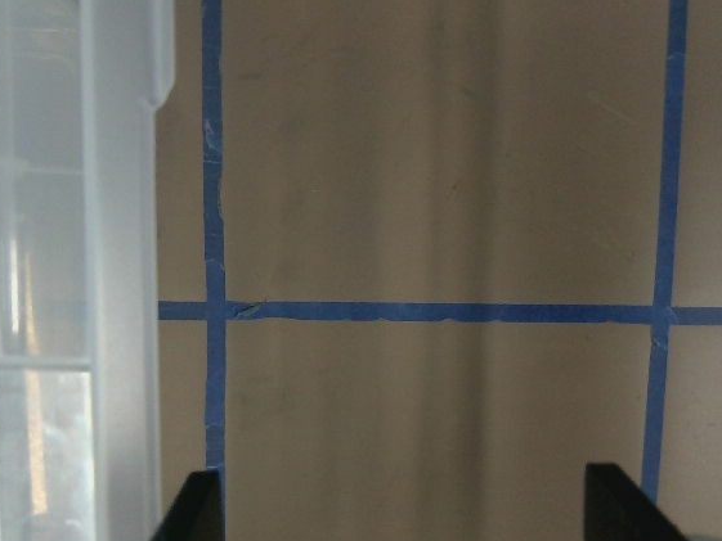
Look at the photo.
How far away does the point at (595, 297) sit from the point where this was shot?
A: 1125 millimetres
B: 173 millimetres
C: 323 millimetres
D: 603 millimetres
C
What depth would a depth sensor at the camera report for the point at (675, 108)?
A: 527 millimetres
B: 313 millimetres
B
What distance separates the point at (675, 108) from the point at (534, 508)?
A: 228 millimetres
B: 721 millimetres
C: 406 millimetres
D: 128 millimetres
A
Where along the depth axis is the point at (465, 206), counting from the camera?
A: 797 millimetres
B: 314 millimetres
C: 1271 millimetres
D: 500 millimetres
B
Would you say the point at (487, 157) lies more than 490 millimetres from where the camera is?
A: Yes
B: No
B
